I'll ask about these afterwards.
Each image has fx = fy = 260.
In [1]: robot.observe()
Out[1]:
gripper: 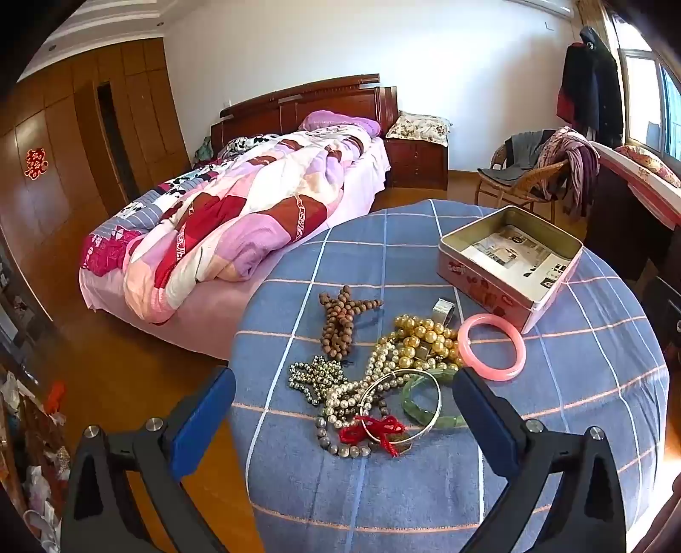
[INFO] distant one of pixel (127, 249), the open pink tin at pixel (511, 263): Pixel (127, 249)
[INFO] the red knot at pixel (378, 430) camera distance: 0.18 m
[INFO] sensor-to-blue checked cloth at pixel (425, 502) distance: 0.14 m
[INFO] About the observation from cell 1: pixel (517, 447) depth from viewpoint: 0.05 m
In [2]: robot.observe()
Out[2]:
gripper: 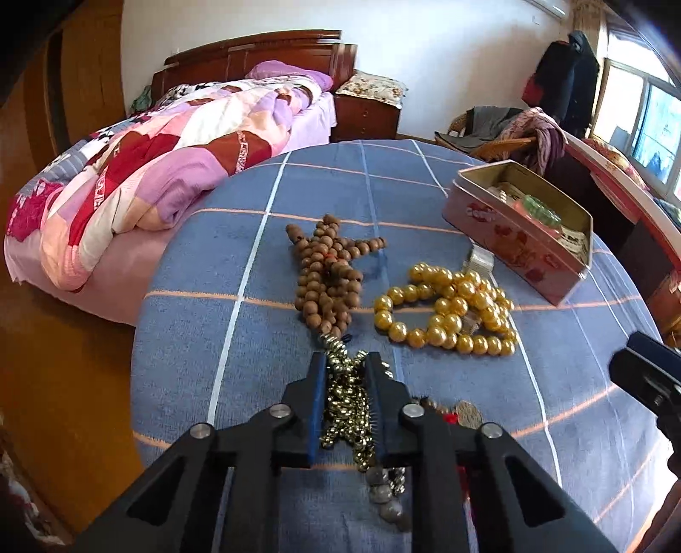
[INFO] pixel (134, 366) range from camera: 0.11 m
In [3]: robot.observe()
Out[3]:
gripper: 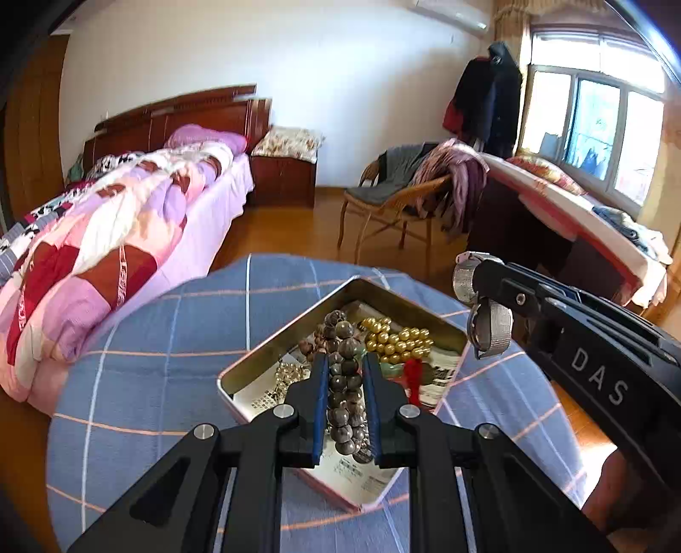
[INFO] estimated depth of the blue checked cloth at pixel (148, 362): 0.22 m
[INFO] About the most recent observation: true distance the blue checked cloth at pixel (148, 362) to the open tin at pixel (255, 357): 0.13 m
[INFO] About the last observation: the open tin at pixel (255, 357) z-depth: 0.21 m
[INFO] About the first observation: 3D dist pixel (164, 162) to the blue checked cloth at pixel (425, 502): 3.71 m
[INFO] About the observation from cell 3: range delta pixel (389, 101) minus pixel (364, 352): 1.76 m
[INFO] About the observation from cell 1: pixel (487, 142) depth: 1.91 m
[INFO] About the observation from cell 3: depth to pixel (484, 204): 1.38 m
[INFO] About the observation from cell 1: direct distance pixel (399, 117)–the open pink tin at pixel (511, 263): 2.15 m
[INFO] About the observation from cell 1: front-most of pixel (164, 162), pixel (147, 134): Pixel (147, 134)
